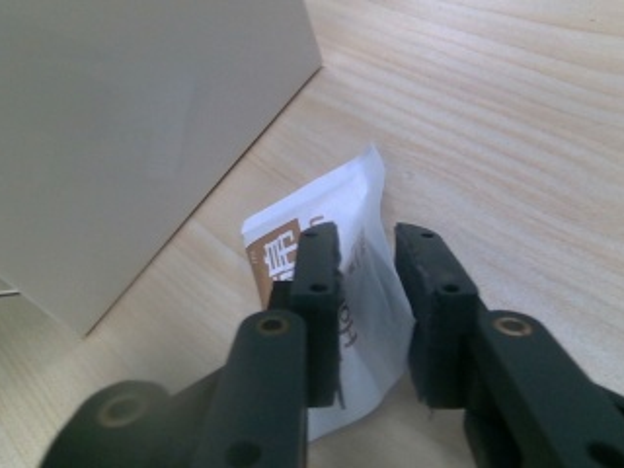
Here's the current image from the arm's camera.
Query: closer to camera: the point at [102, 104] or the point at [560, 86]? Answer in a sentence.
Result: Of the point at [102, 104] and the point at [560, 86], the shallower in depth is the point at [102, 104].
Query: Report the point-to-point distance between the sachet at [346, 195] and the point at [558, 307]. Answer in a sentence.
Result: The distance separating the sachet at [346, 195] and the point at [558, 307] is roughly 6.0cm.
Query: Please tell me the depth of the sachet at [346, 195] as seen from the camera. Answer in a sentence.
Result: From the look of it, the sachet at [346, 195] is 11.3cm from the camera.
Query: How far does the camera sit from the point at [406, 357]? Answer in a sentence.
Result: From the look of it, the point at [406, 357] is 8.6cm from the camera.
Query: How far back from the lens is the point at [84, 242]? Answer in a sentence.
Result: Relative to the camera, the point at [84, 242] sits at a depth of 11.9cm.
Query: Estimate depth: the point at [558, 307]. Answer in a sentence.
Result: From the look of it, the point at [558, 307] is 10.1cm from the camera.
Query: Depth reading at the point at [203, 22]? Answer in a sentence.
Result: The point at [203, 22] lies at roughly 11.8cm from the camera.
Query: Is the point at [24, 213] more than 20cm from where the picture was taken?
Result: no
